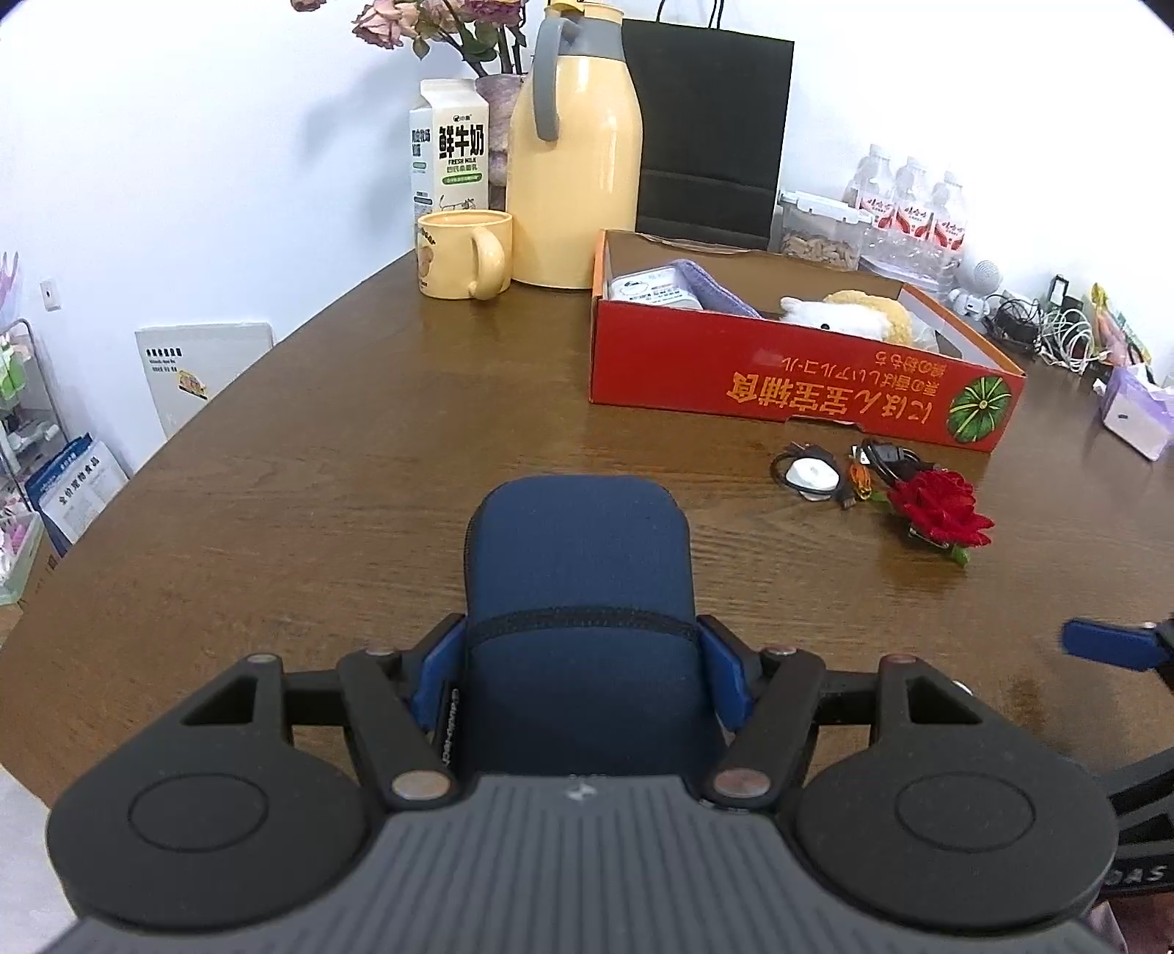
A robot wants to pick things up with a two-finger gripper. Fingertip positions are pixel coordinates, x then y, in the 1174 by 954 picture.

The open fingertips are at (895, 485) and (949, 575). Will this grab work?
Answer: Yes

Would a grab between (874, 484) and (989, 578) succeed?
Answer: Yes

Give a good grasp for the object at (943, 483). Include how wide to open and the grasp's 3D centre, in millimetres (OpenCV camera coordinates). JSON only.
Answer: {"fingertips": [[874, 490], [996, 567]], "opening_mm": 86, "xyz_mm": [196, 21, 259]}

